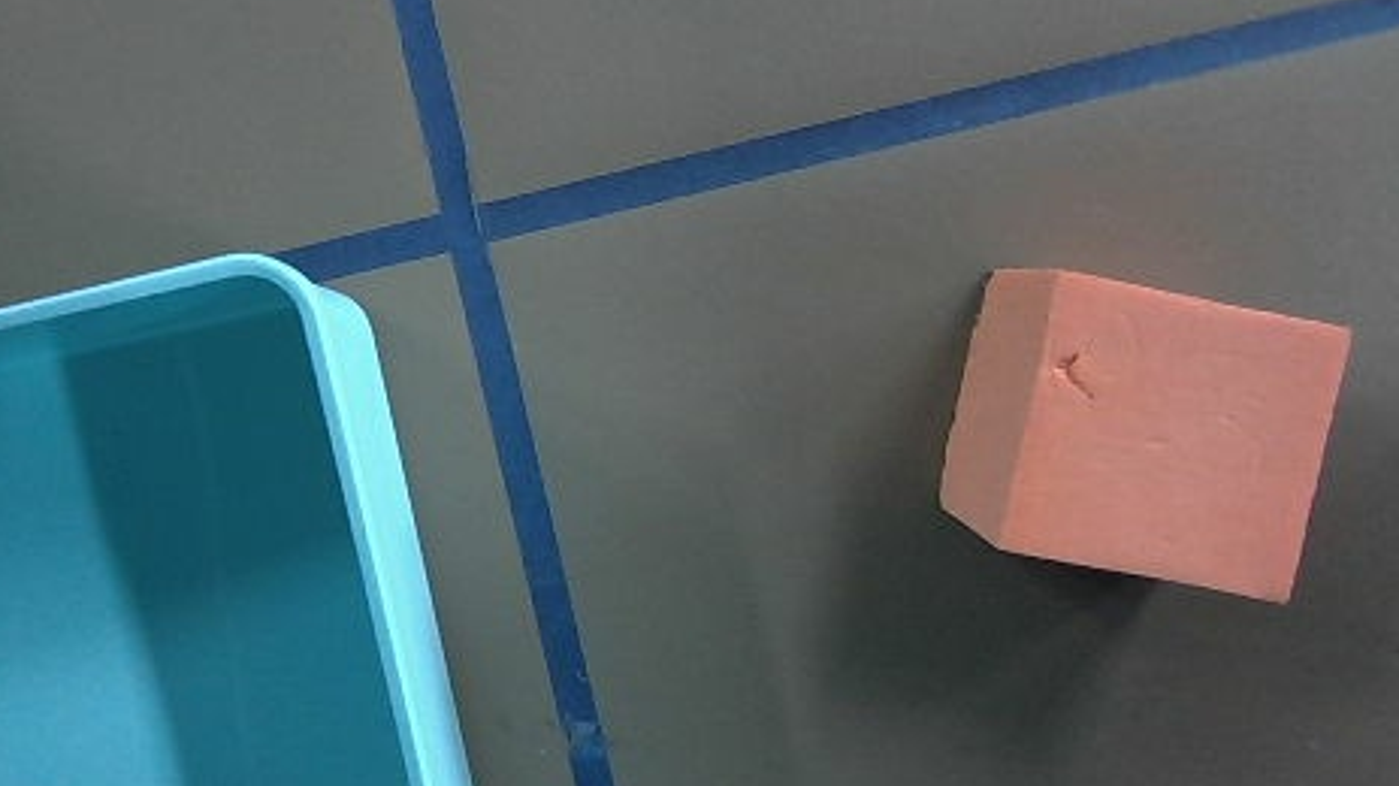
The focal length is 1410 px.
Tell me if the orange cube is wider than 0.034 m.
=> Yes
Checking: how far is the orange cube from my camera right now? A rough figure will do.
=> 0.30 m
